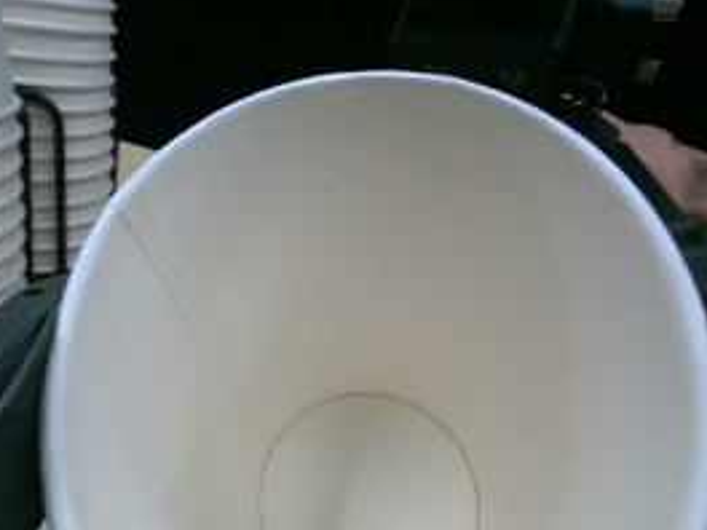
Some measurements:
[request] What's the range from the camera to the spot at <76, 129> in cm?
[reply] About 30.7 cm
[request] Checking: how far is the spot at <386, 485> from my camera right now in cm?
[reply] About 15.1 cm
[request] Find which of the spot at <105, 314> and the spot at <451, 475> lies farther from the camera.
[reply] The spot at <451, 475>
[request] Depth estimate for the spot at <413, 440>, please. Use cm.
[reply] About 14.9 cm
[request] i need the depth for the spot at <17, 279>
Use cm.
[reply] About 27.7 cm
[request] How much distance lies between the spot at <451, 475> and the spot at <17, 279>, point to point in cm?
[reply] About 23.8 cm
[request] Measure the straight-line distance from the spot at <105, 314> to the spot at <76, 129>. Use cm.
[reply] About 27.3 cm
